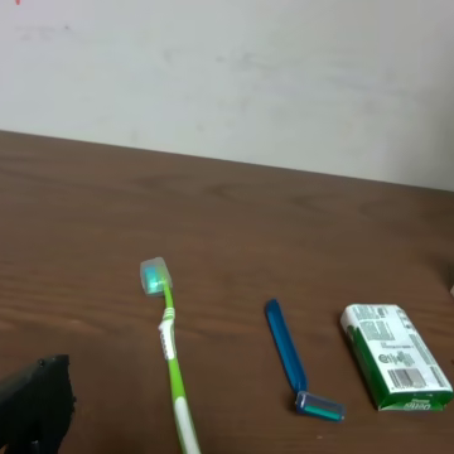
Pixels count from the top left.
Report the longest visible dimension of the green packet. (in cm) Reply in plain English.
8.5 centimetres, roughly.
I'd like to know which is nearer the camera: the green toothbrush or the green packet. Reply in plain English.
It looks like the green packet is nearer.
